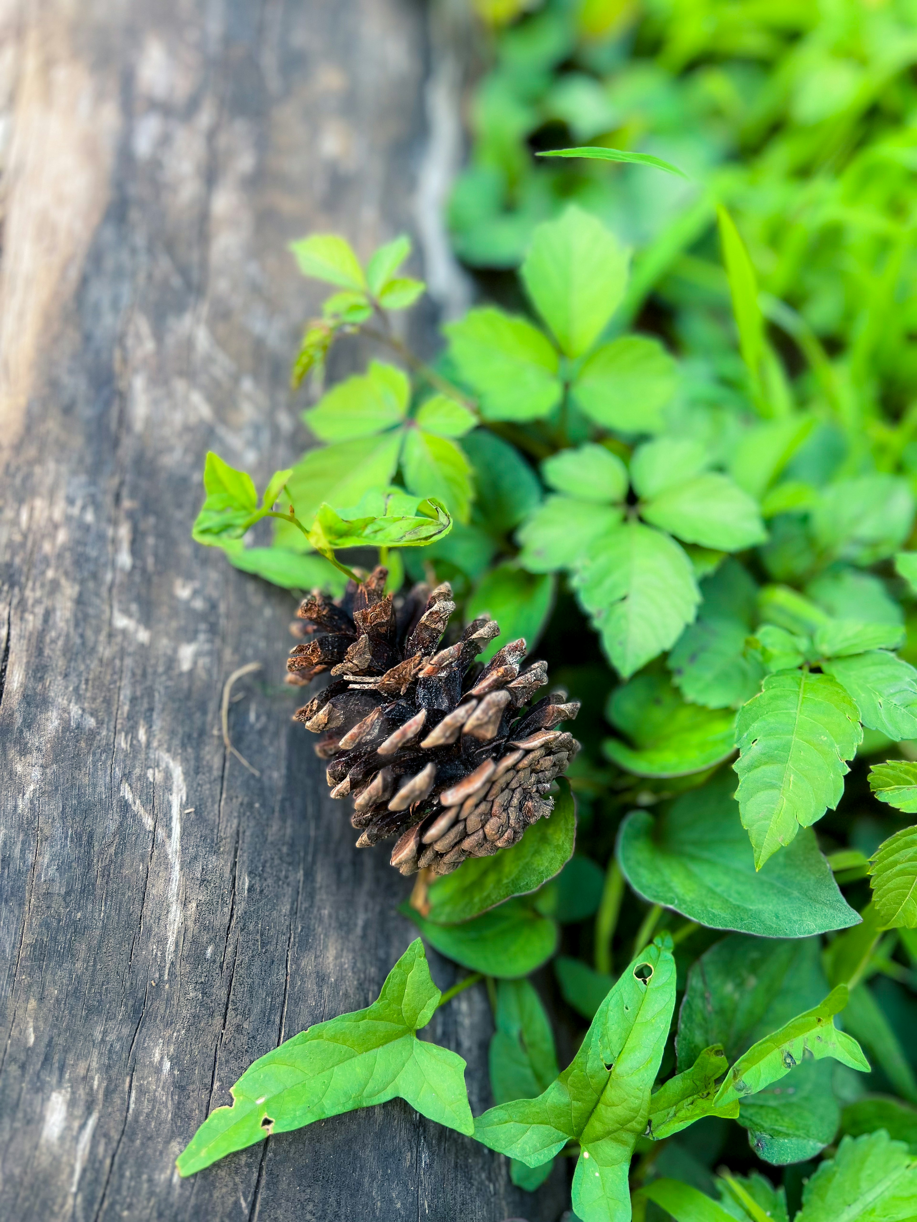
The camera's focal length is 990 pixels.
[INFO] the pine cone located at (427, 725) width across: 60 mm
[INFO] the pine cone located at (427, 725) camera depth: 185 mm
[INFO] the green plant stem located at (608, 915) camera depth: 229 mm
